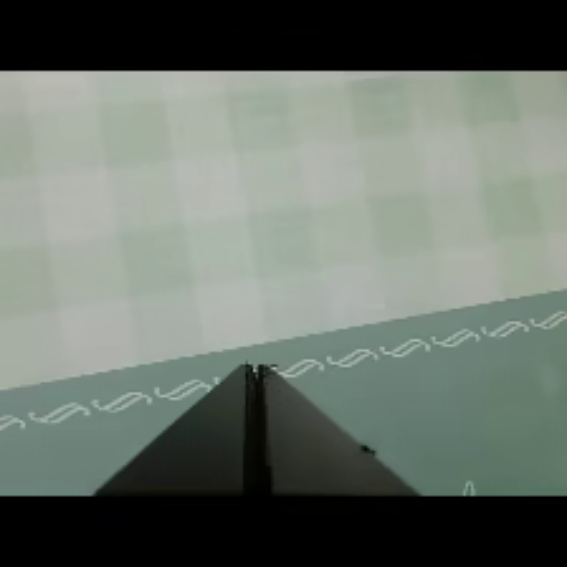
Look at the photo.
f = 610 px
Camera-to-point at (x=545, y=226) range, in centimetres? Tell me briefly.
Roughly 40.2 cm.

Which is the more distant of the point at (x=504, y=305) and the point at (x=59, y=386)? Answer in a sentence.
My answer is the point at (x=504, y=305).

Please report the distance between the lens and the point at (x=310, y=355). [centimetres] Answer in a sentence.
I'd say 36.4 cm.

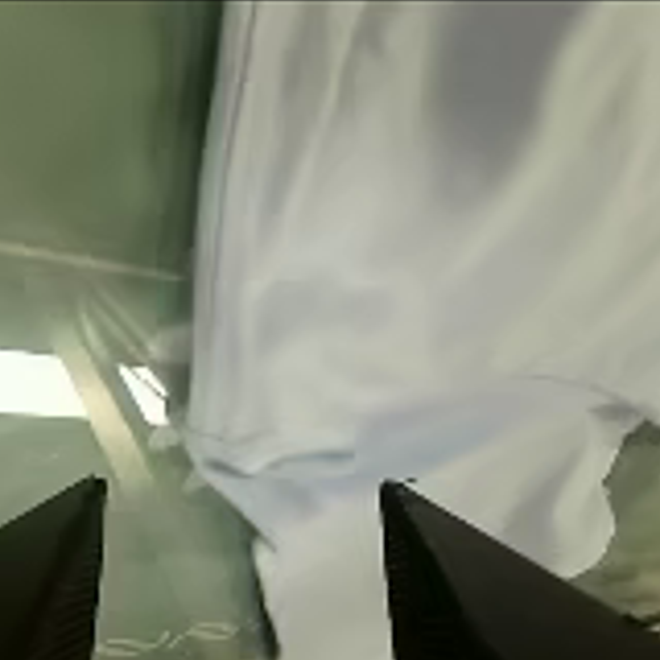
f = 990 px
Camera-to-point at (x=398, y=426) range, in centimetres? Tell me briefly.
Roughly 29.7 cm.

Which is the more distant of the point at (x=257, y=550) and the point at (x=179, y=142)? Answer in a sentence.
My answer is the point at (x=257, y=550).

Please report the distance between the lens and the point at (x=624, y=142). [centimetres] Answer in a sentence.
I'd say 29.0 cm.

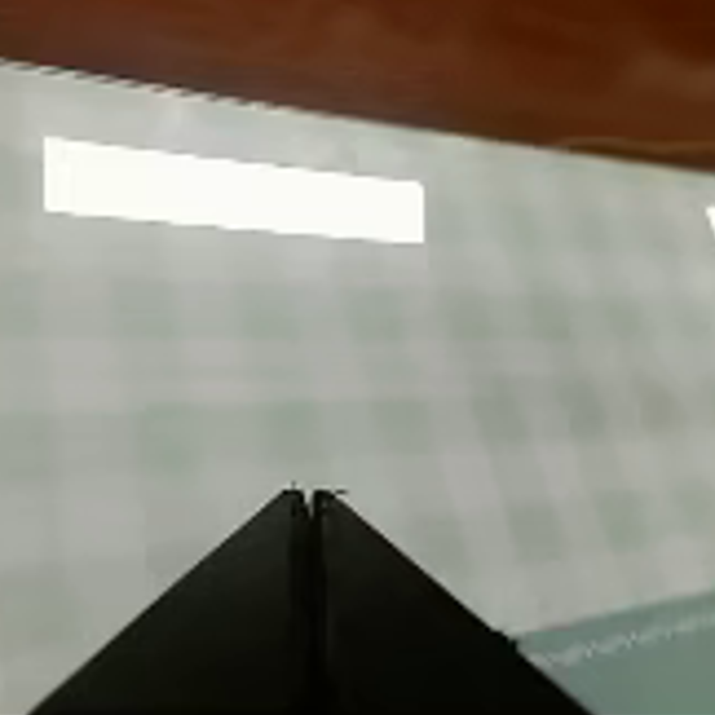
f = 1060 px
Camera-to-point at (x=90, y=381) range, in centimetres? Tell me briefly.
Roughly 53.6 cm.

Which is the more distant of the point at (x=77, y=461) and the point at (x=584, y=470)? Answer in a sentence.
My answer is the point at (x=584, y=470).

Please report the distance between the lens and the point at (x=37, y=558). [centimetres] Answer in a sentence.
I'd say 48.2 cm.

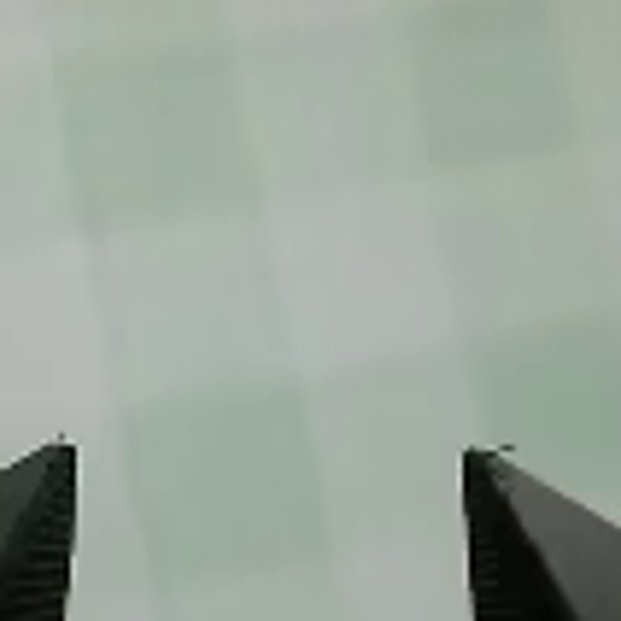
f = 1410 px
Camera-to-point at (x=307, y=366) range, in centimetres? Tell me briefly.
Roughly 30.1 cm.

Please report the distance between the lens and the point at (x=489, y=278). [centimetres] Answer in a sentence.
I'd say 31.3 cm.

